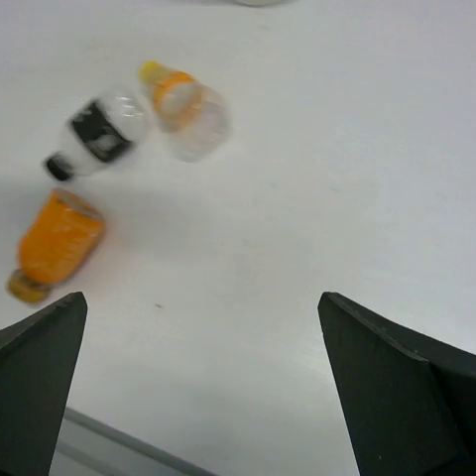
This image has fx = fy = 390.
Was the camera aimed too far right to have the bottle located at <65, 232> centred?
Yes
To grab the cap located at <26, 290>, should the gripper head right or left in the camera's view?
Left
